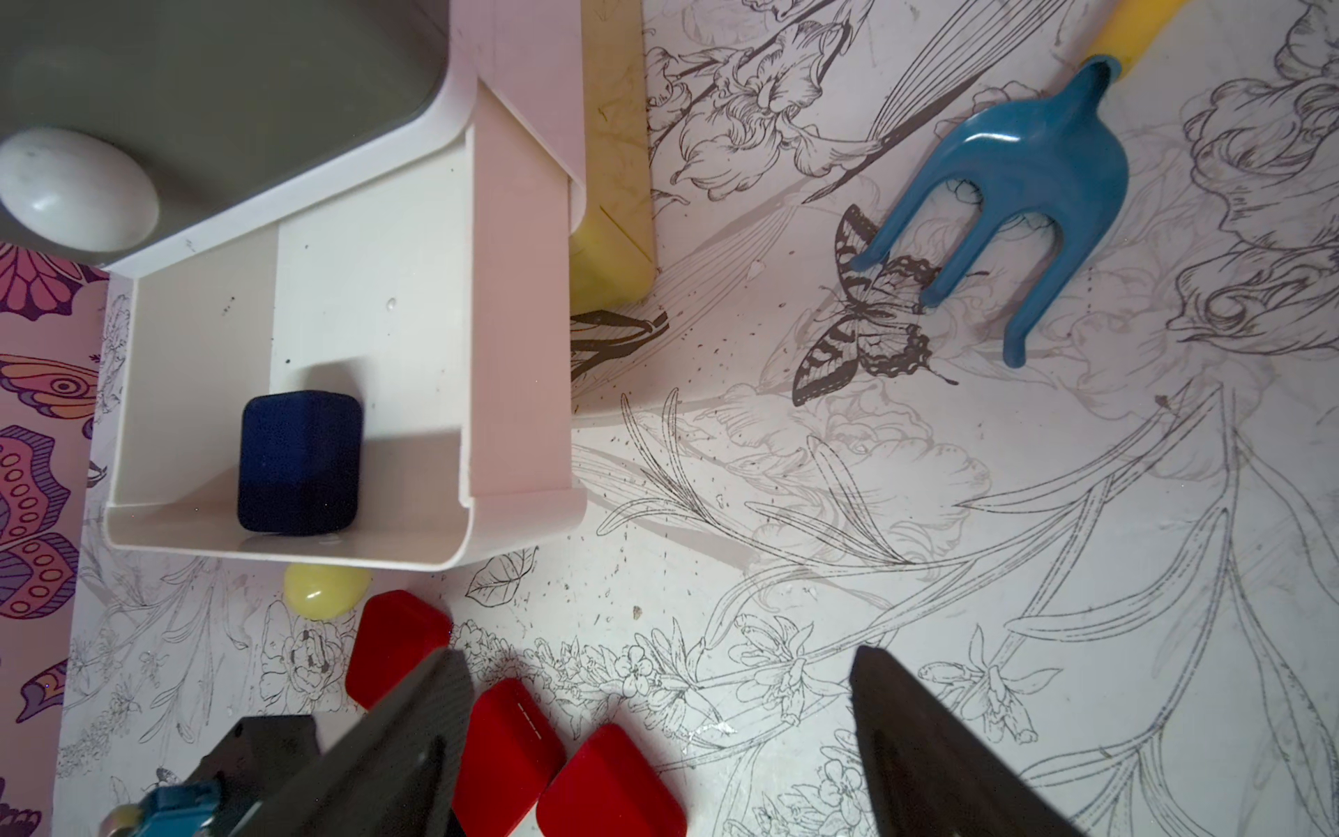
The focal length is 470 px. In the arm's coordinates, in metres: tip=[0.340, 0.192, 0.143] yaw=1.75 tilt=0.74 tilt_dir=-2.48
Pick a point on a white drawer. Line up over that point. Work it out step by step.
White drawer: pixel (507, 362)
Where the gripper would land: (774, 578)
Gap right in the picture ~ -0.060 m
Gap up in the picture ~ 0.072 m
Picture right, in the arm's axes = (cos(yaw), sin(yaw)) = (cos(1.75), sin(1.75)) = (-0.178, 0.984)
Picture up, in the arm's axes = (-sin(yaw), cos(yaw)) = (-0.984, -0.178)
Move = gap right * picture right + gap up * picture up = -0.060 * (-0.178, 0.984) + 0.072 * (-0.984, -0.178) = (-0.060, -0.072) m
Goal = tip + move = (0.340, 0.192) + (-0.060, -0.072) = (0.280, 0.120) m
Length of the move = sqrt((-0.060)**2 + (-0.072)**2) = 0.094 m
Lined up before the move (within 0.02 m)? 0.094 >= 0.02, so no
